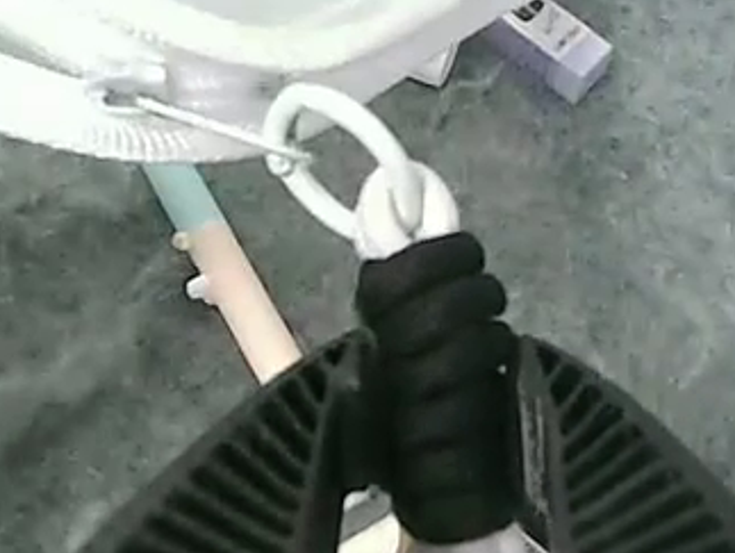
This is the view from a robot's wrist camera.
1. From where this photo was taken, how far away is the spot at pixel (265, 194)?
It's 28.3 centimetres away.
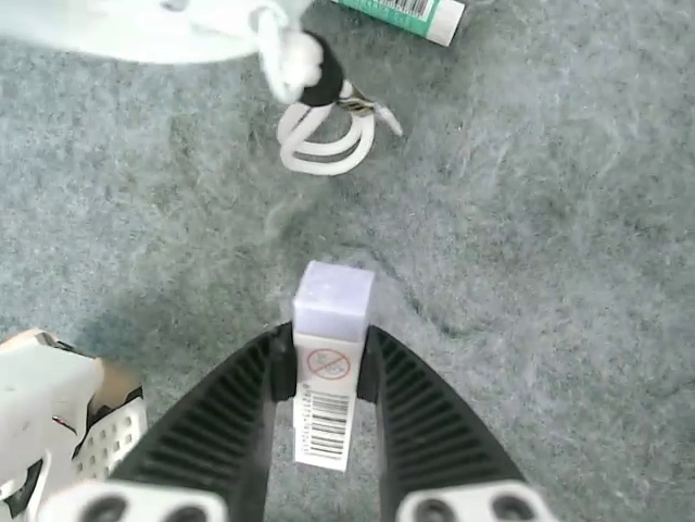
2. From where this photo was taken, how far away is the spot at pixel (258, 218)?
It's 26.9 centimetres away.
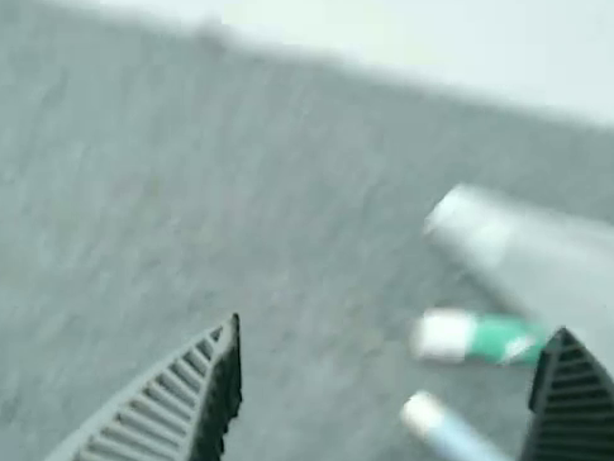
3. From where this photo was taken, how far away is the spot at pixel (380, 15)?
It's 43.3 centimetres away.
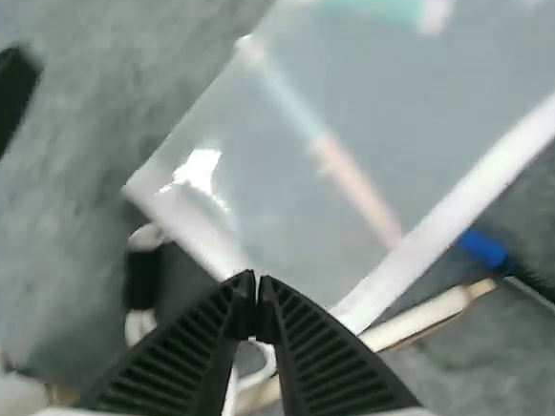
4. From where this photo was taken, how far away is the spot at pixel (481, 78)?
It's 20.2 centimetres away.
